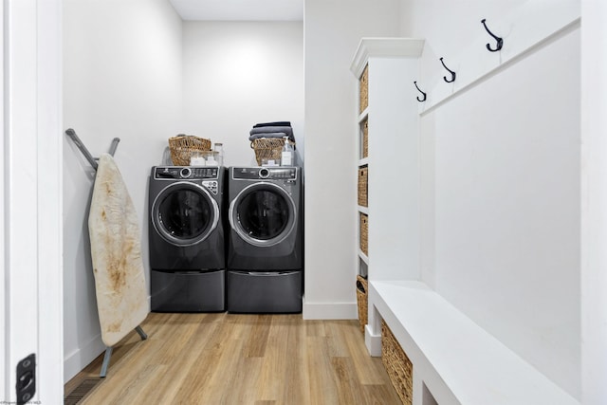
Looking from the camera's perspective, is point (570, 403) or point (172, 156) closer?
point (570, 403)

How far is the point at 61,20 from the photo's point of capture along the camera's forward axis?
470mm

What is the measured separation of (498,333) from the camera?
1.25 m

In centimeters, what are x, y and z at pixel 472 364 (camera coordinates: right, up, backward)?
(52, -50, -107)

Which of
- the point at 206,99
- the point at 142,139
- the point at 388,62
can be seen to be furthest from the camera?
the point at 206,99

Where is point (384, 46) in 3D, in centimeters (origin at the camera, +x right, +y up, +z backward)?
(46, 89, -201)

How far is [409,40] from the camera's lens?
2.00 metres

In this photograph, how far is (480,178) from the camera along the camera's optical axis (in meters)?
1.37

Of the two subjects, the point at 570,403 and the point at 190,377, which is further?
the point at 190,377

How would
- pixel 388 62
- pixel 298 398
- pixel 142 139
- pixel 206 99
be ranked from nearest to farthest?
pixel 298 398 < pixel 388 62 < pixel 142 139 < pixel 206 99

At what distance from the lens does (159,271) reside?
8.76 ft

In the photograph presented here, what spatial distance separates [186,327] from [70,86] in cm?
160

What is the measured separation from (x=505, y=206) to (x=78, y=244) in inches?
77.0

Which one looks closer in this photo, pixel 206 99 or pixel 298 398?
pixel 298 398

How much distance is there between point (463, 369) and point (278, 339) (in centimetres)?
136

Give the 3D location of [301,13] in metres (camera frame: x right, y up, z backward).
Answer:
(-0.02, 1.73, -3.23)

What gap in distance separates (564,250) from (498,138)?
473 mm

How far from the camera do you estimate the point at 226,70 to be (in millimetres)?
3393

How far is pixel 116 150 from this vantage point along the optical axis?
7.11ft

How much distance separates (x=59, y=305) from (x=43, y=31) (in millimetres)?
342

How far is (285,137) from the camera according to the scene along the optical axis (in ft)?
9.64

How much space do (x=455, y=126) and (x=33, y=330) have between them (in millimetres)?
1621

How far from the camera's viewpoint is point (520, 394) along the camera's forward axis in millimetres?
925
